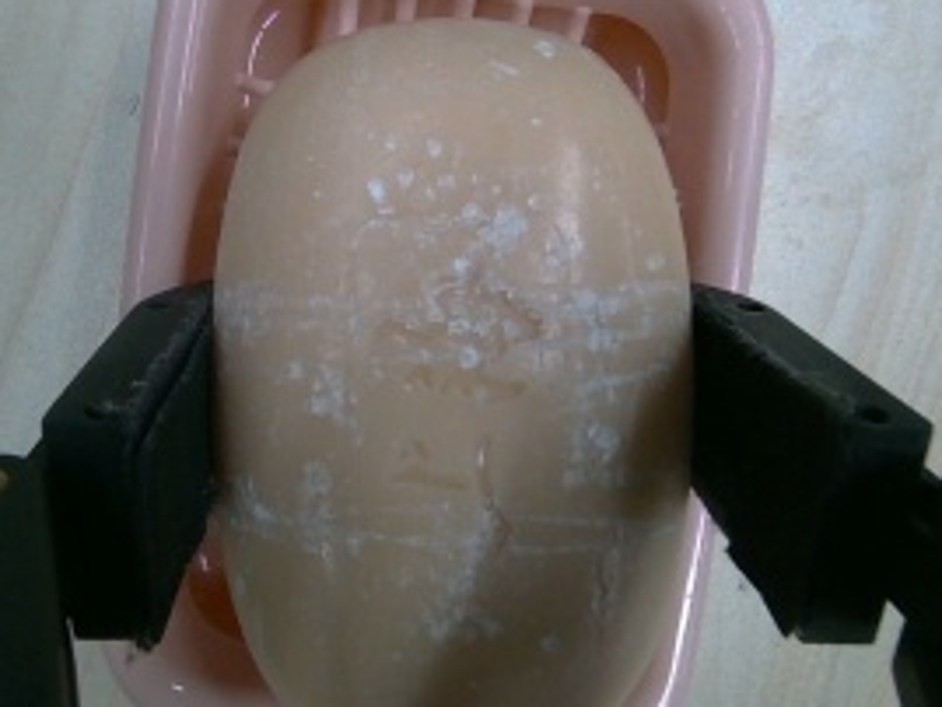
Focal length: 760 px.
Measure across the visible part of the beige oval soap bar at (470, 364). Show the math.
Actual span: about 5.1 cm
Edges: (218, 364), (688, 364)
Span in pixels = 688 - 218 = 470 px
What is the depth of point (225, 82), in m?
0.11
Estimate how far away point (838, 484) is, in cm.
6.6
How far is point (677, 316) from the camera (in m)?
0.08
